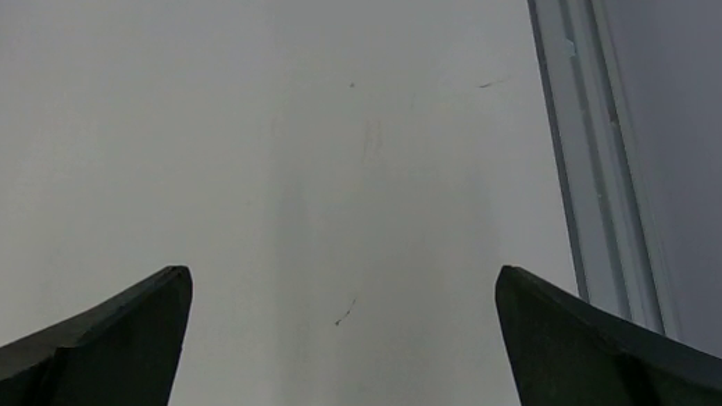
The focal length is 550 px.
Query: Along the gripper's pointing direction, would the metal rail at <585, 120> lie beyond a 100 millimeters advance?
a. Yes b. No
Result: a
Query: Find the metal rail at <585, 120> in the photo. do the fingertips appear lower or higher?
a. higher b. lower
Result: b
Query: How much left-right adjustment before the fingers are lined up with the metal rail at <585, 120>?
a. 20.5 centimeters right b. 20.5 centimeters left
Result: a
